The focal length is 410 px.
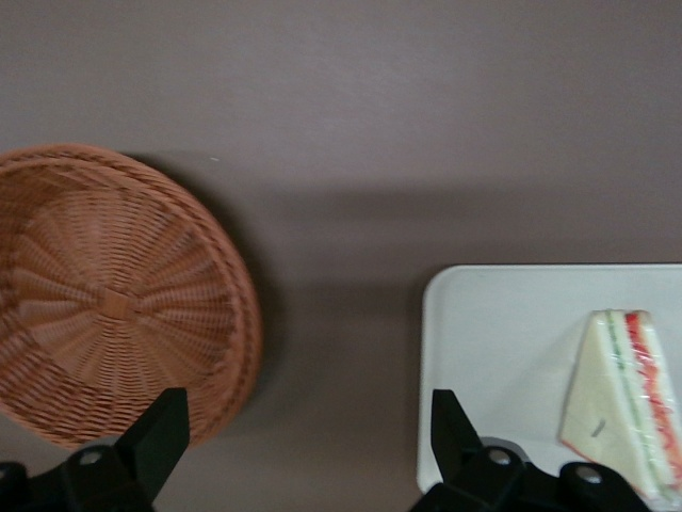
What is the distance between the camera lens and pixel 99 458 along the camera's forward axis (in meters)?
0.10

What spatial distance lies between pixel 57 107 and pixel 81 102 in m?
0.02

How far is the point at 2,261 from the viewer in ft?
1.27

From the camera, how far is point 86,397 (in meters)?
0.42

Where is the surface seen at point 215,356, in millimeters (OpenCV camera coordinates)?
(-124, 92, 399)

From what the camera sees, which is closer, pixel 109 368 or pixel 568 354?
pixel 568 354

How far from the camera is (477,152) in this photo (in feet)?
1.14

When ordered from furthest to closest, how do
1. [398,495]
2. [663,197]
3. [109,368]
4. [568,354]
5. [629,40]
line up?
[398,495]
[109,368]
[568,354]
[663,197]
[629,40]

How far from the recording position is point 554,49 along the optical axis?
0.32 metres

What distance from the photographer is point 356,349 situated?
0.41m

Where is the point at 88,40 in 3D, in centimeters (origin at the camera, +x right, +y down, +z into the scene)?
(-21.3, -18.5, 34.3)

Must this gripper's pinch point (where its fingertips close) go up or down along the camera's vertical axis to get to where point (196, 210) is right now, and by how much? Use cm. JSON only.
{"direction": "up", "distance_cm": 9.1}

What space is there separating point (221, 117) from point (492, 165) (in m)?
0.23

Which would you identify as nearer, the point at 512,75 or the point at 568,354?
the point at 512,75

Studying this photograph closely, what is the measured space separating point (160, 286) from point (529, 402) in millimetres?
376

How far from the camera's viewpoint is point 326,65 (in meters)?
0.34

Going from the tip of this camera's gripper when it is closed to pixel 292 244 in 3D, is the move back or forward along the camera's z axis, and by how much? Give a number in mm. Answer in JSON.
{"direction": "forward", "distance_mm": 217}

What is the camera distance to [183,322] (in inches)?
15.57

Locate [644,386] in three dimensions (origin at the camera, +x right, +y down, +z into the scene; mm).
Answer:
(246, 103, 337)

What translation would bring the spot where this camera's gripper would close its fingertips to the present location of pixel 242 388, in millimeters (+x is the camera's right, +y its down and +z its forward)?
(-78, 60, 202)

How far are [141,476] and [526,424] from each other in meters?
0.40

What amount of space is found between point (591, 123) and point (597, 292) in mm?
148

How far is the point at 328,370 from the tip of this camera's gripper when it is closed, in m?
0.26

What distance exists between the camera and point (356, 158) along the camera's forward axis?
0.35m

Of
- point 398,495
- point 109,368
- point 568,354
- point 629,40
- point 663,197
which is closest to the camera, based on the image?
point 629,40

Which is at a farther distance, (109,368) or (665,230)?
(109,368)

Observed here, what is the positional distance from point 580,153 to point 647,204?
0.246 feet
